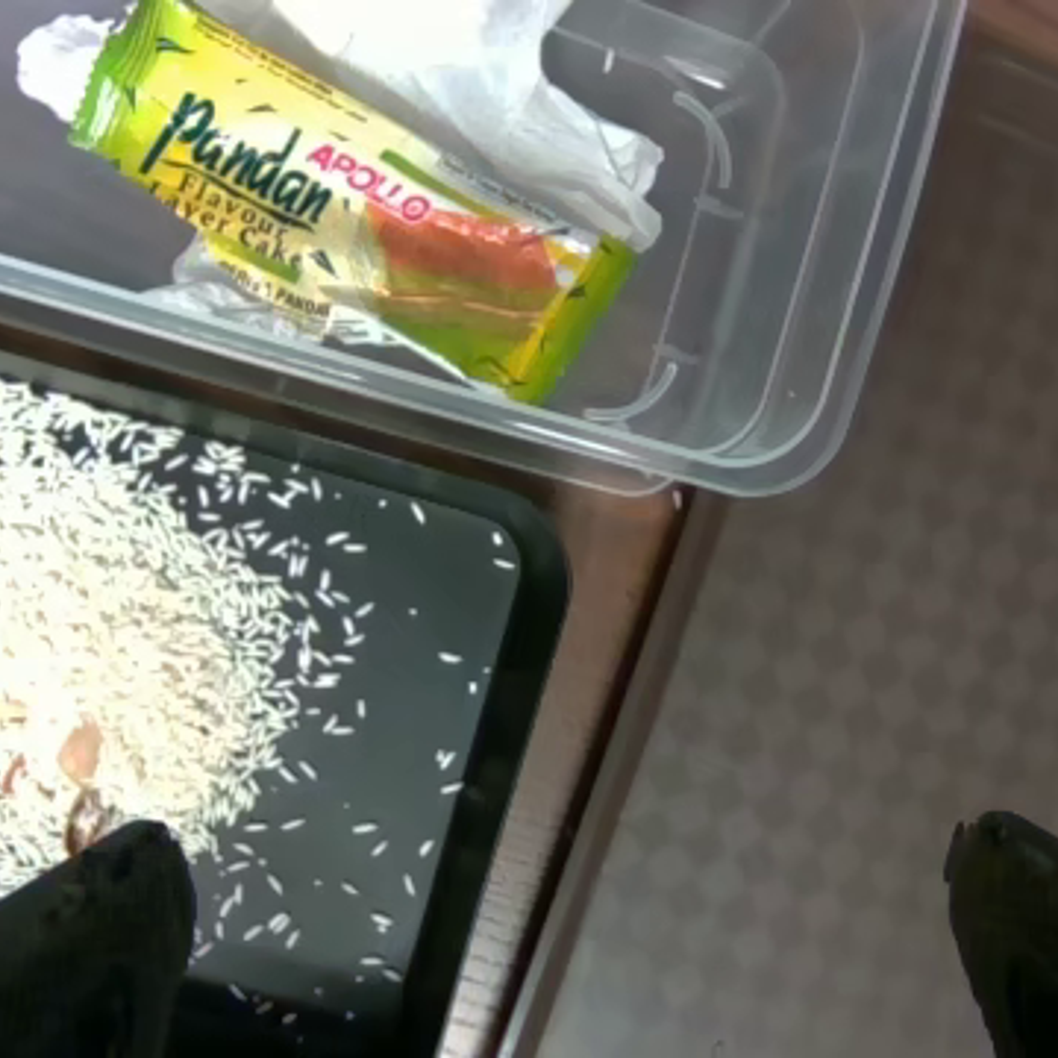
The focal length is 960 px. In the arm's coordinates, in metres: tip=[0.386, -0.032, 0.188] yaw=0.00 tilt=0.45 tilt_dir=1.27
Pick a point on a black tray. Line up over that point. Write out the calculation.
Black tray: at (468, 603)
Where the gripper would land: (467, 625)
Gap right in the picture ≈ 0.000 m
Gap up in the picture ≈ 0.007 m
Picture right, in the arm's axes = (cos(yaw), sin(yaw)) = (cos(0.00), sin(0.00)) = (1.000, 0.000)
Picture up, in the arm's axes = (-sin(yaw), cos(yaw)) = (0.000, 1.000)
Move = gap right × picture right + gap up × picture up = 0.000 × (1.000, 0.000) + 0.007 × (0.000, 1.000) = (0.000, 0.007) m
New position = tip + move = (0.386, -0.032) + (0.000, 0.007) = (0.386, -0.025) m
Distance to move = √(0.000² + 0.007²) = 0.007 m
Already lined up (within 0.02 m)? 0.007 < 0.02, so yes
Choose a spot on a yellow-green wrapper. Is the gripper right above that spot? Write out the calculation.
Yellow-green wrapper: at (342, 216)
Where the gripper would land: (467, 625)
Gap right in the picture ≈ -0.035 m
Gap up in the picture ≈ 0.111 m
Picture right, in the arm's axes = (cos(yaw), sin(yaw)) = (cos(0.00), sin(0.00)) = (1.000, 0.000)
Picture up, in the arm's axes = (-sin(yaw), cos(yaw)) = (0.000, 1.000)
Move = gap right × picture right + gap up × picture up = -0.035 × (1.000, 0.000) + 0.111 × (0.000, 1.000) = (-0.035, 0.111) m
New position = tip + move = (0.386, -0.032) + (-0.035, 0.111) = (0.351, 0.079) m
Distance to move = √((-0.035)² + 0.111²) = 0.116 m
Lined up (within 0.02 m)? 0.116 ≥ 0.02, so no
